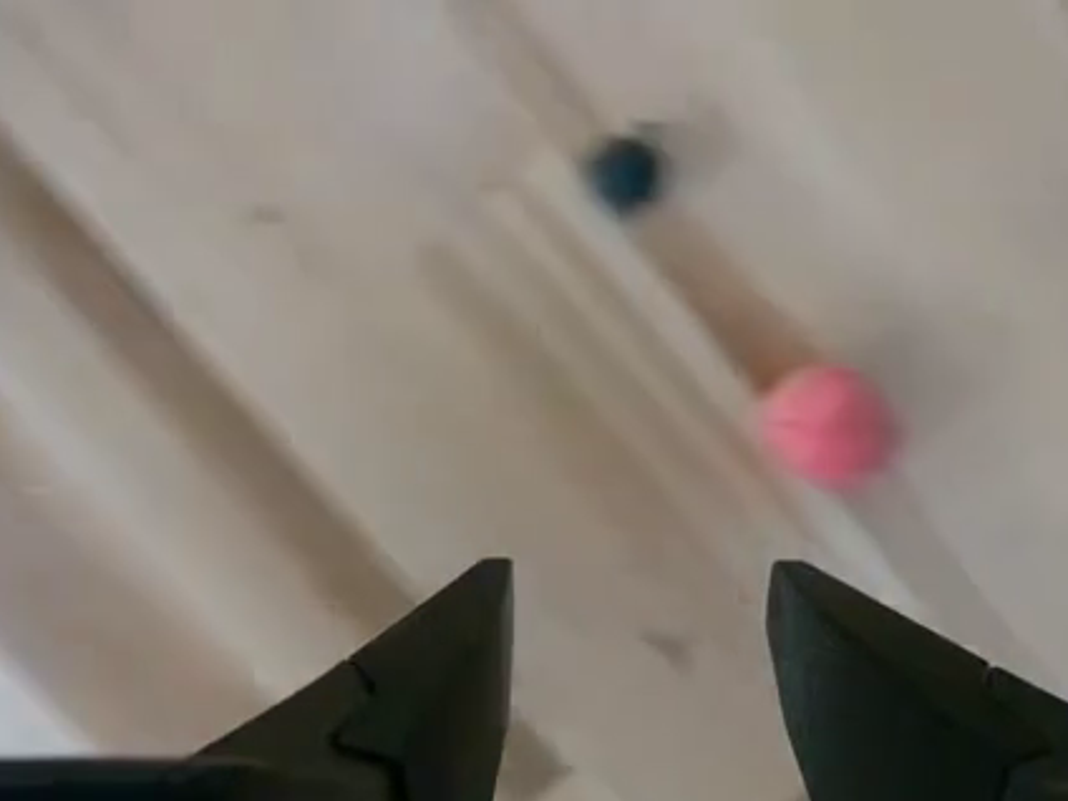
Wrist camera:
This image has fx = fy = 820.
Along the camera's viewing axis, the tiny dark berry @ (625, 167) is 6.4 inches out.
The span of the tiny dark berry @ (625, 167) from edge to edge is 0.6 inches.
